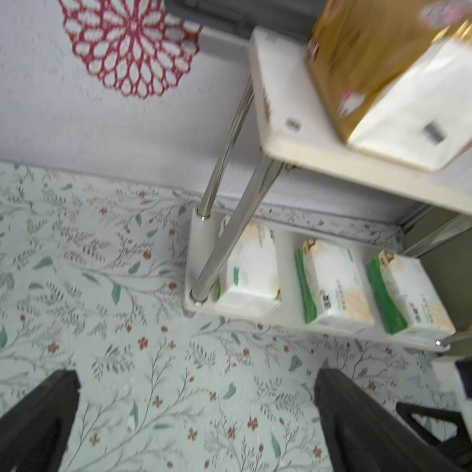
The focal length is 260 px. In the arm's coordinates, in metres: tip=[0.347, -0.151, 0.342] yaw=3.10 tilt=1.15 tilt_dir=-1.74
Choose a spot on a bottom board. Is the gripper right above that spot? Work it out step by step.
Bottom board: pixel (288, 262)
Spot straight below the gripper: (134, 434)
Gap right in the picture ≈ 0.240 m
Gap up in the picture ≈ 0.245 m
Picture right, in the arm's axes = (cos(yaw), sin(yaw)) = (cos(3.10), sin(3.10)) = (-0.999, 0.042)
Picture up, in the arm's axes = (-sin(yaw), cos(yaw)) = (-0.042, -0.999)
Move = gap right × picture right + gap up × picture up = 0.240 × (-0.999, 0.042) + 0.245 × (-0.042, -0.999) = (-0.250, -0.235) m
New position = tip + move = (0.347, -0.151) + (-0.250, -0.235) = (0.097, -0.386) m
Distance to move = √((-0.250)² + (-0.235)²) = 0.343 m
Lined up (within 0.02 m)? 0.343 ≥ 0.02, so no
